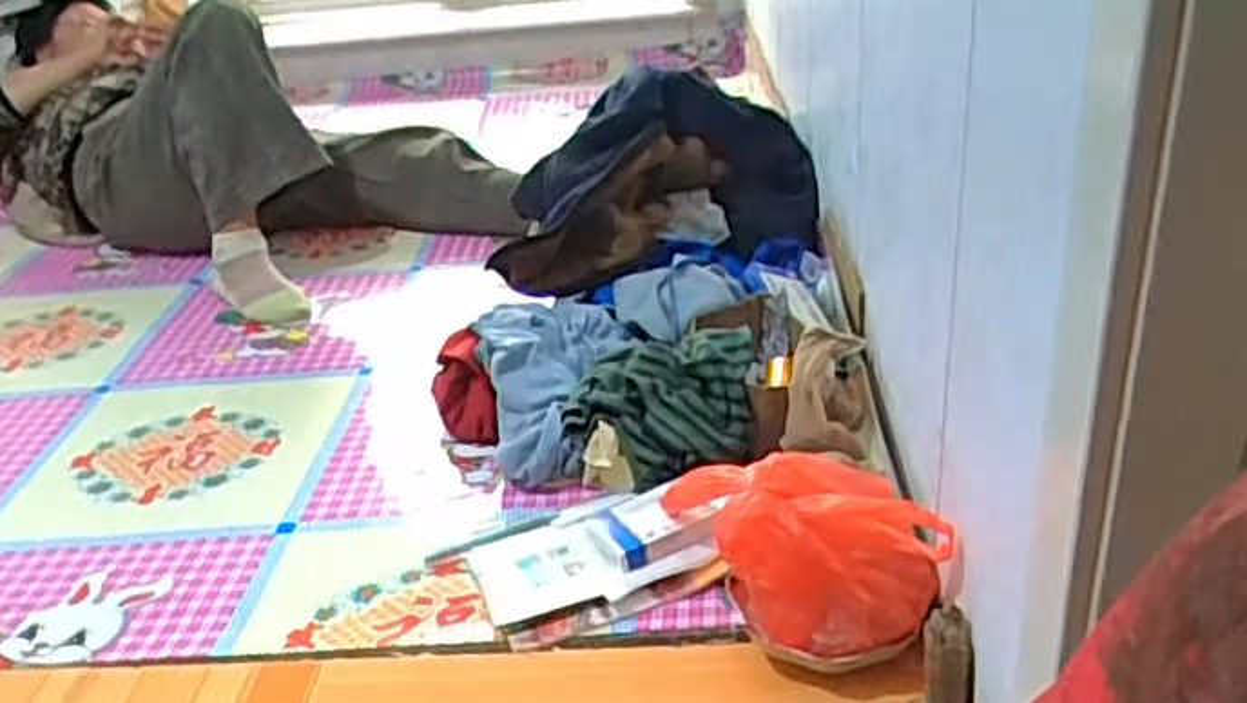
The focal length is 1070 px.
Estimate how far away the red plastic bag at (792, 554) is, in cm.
86.7
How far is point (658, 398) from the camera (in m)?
1.042
